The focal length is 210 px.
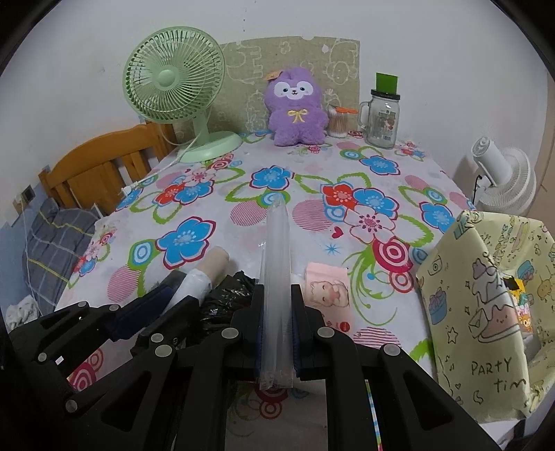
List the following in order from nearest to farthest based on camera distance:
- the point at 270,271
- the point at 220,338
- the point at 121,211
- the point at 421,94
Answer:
1. the point at 220,338
2. the point at 270,271
3. the point at 121,211
4. the point at 421,94

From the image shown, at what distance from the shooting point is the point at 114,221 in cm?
31.6

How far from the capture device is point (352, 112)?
40.9cm

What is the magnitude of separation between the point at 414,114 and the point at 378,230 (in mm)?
518

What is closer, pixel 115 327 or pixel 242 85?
pixel 115 327

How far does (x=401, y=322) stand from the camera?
0.525 ft

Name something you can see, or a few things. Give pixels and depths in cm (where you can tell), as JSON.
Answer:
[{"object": "clear plastic packet", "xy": [275, 277]}, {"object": "pink tissue pack", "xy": [329, 295], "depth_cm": 16.2}, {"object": "white fan", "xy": [503, 177]}, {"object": "yellow gift bag", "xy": [485, 312]}]

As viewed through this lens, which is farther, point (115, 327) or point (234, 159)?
point (234, 159)

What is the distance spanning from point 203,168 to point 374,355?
0.435m

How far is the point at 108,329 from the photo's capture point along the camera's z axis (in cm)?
8.7

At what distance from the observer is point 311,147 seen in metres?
0.441

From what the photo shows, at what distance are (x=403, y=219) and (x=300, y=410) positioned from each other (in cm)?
25.6

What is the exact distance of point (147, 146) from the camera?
21.58 inches

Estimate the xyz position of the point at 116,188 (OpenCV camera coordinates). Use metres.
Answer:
(-0.640, -0.196, 0.665)

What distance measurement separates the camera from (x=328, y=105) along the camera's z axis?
1.626ft

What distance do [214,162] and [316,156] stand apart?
0.701 feet

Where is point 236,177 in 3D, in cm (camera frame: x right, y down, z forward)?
(-7.1, -10.7, 36.6)

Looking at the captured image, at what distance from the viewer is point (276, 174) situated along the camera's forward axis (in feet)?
1.171
